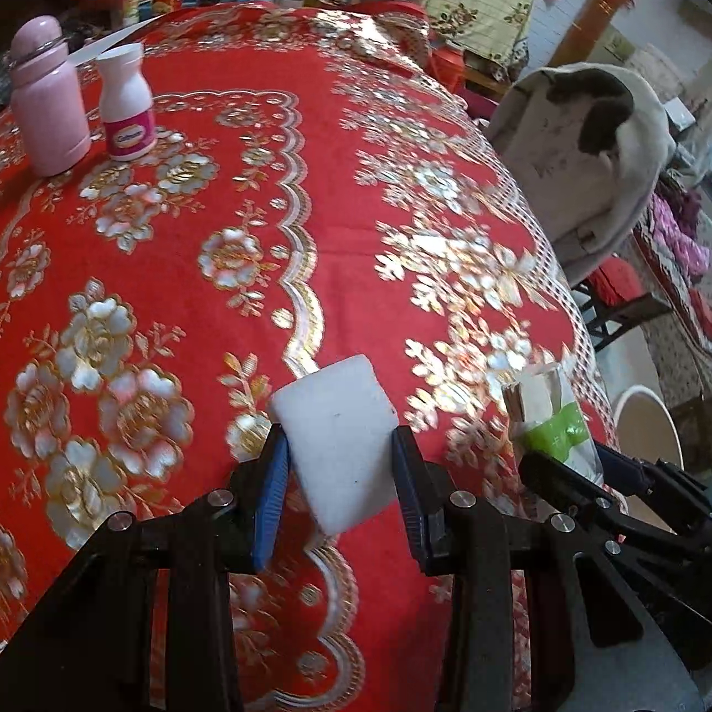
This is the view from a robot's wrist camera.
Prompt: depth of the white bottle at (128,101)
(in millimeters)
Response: 177

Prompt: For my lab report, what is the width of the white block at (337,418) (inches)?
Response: 1.5

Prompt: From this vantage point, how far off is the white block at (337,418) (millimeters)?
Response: 109

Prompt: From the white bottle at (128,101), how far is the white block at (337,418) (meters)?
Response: 0.291

